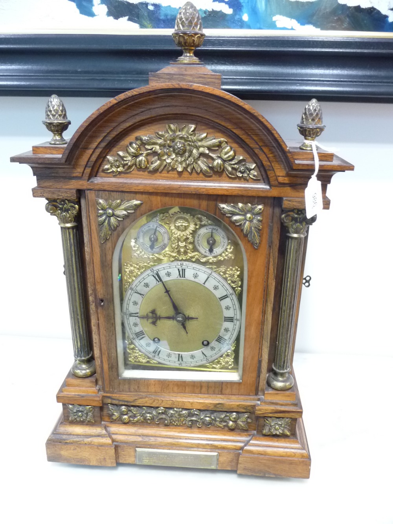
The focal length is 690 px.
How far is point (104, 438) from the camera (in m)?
1.066
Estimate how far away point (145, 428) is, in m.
1.081
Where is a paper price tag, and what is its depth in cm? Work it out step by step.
Pixel: (314, 188)
Edge pixels: (313, 215), (314, 142)
Size in the image = √((314 − 313)² + (215 − 142)²) = 73 px
Physical size ≈ 9.6 cm
Depth = focal length × physical size / size in the image = 690 × 9.6 / 73 = 90.7 cm
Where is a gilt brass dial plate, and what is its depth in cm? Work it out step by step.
Pixel: (179, 296)
Edge pixels: (176, 207), (182, 378)
Size in the image = √((182 − 176)² + (378 − 207)²) = 171 px
Physical size ≈ 25.4 cm
Depth = focal length × physical size / size in the image = 690 × 25.4 / 171 = 102.5 cm
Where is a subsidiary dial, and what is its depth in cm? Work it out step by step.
Pixel: (153, 237)
Edge pixels: (138, 232), (169, 243)
Size in the image = √((169 − 138)² + (243 − 232)²) = 33 px
Physical size ≈ 4.7 cm
Depth = focal length × physical size / size in the image = 690 × 4.7 / 33 = 98.3 cm
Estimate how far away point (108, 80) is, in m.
1.143
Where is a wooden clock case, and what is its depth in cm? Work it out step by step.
Pixel: (263, 294)
Edge pixels: (169, 67), (194, 464)
Size in the image = √((194 − 169)² + (464 − 67)²) = 398 px
Physical size ≈ 57.0 cm
Depth = focal length × physical size / size in the image = 690 × 57.0 / 398 = 98.8 cm
